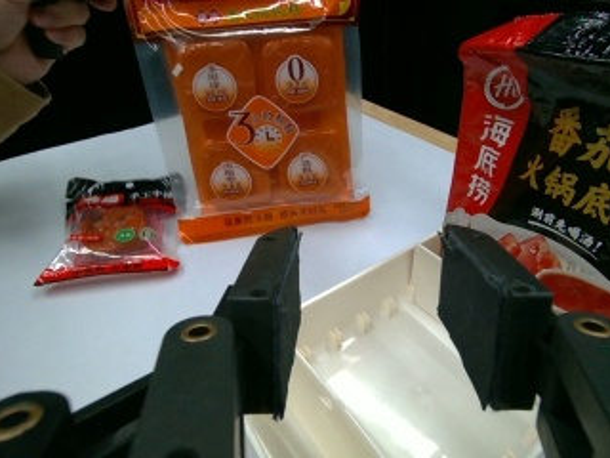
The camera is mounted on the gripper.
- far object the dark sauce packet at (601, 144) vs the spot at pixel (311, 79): the spot at pixel (311, 79)
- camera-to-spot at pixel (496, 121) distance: 24.6cm
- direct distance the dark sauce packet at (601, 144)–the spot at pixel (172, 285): 31.5cm
